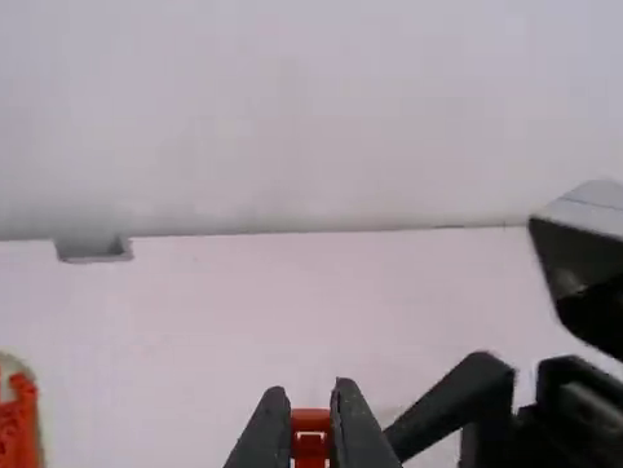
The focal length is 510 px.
Which is at a greater distance from the camera, pixel (76, 31) or pixel (445, 361)?
pixel (445, 361)

Tell me which of pixel (539, 92) and pixel (365, 391) is more distant from the lens.
pixel (539, 92)

Estimate the camera's range to pixel (9, 365). Report lengths in centimeters. Just the number.
34.7

Of pixel (190, 184) and pixel (137, 314), which lies nearer to the camera?
pixel (137, 314)

how far apart pixel (76, 31) and pixel (190, 184)
Report lengths in centimeters. Just the number.
18.5

